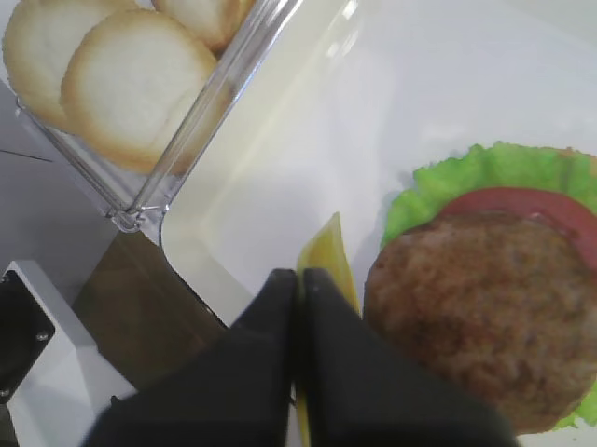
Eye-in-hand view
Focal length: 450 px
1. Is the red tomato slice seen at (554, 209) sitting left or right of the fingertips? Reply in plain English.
To line up with the red tomato slice seen at (554, 209), the gripper must shift right.
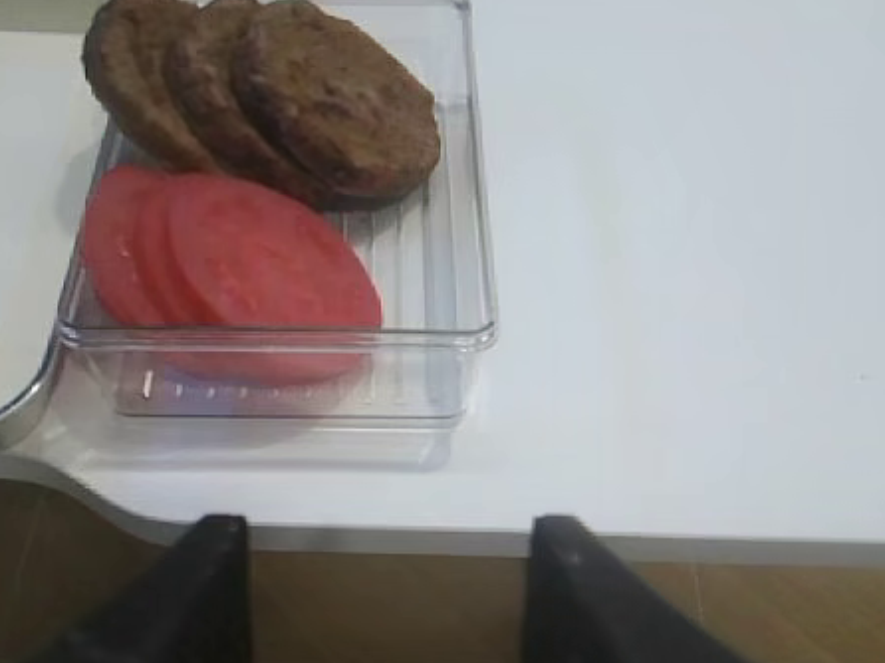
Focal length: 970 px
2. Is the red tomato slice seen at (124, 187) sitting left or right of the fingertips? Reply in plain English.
To line up with the red tomato slice seen at (124, 187), the gripper must shift left.
